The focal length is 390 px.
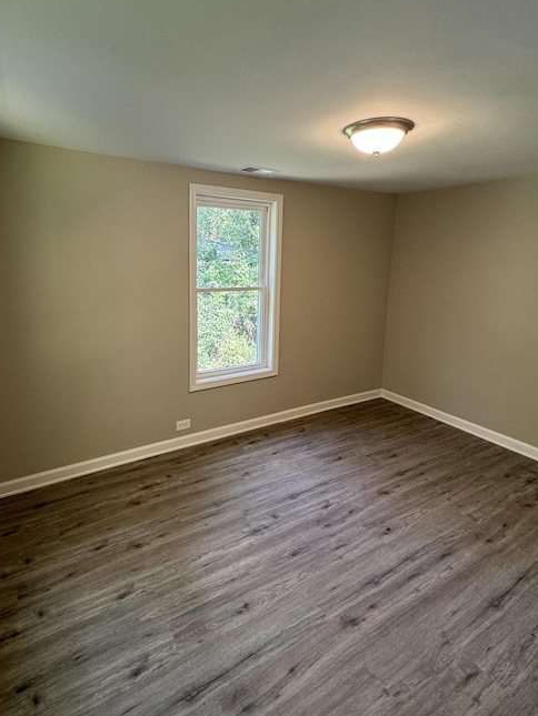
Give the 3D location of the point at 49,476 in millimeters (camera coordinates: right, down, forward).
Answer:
(-1603, 845, 2814)

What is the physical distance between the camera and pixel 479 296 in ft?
12.3

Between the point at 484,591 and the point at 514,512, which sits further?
the point at 514,512

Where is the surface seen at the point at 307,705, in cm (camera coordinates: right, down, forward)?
(13, 129, 163)

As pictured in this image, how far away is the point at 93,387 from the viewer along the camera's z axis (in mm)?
2851

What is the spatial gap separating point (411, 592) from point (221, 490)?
1.30m

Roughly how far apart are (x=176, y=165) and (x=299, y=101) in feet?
5.02

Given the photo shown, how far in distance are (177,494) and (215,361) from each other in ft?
3.97

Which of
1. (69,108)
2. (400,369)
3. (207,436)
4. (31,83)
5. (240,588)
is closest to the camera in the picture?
(31,83)

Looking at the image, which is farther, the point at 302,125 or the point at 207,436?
the point at 207,436

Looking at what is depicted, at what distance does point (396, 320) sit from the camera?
4.56 meters

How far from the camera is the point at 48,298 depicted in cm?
253

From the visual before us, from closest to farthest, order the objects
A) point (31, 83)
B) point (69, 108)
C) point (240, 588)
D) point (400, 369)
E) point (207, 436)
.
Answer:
point (31, 83)
point (69, 108)
point (240, 588)
point (207, 436)
point (400, 369)

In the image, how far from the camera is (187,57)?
47.4 inches

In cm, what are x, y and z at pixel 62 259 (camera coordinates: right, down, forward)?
(-143, -69, 252)

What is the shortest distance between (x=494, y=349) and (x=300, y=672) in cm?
307

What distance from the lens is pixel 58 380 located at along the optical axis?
2.69 meters

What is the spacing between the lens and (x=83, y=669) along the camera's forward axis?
1.68 meters

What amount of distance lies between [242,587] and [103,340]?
6.03 ft

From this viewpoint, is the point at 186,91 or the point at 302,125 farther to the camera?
the point at 302,125

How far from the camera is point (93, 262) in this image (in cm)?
264

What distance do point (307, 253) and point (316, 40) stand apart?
266cm

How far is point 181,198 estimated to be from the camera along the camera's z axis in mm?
2906
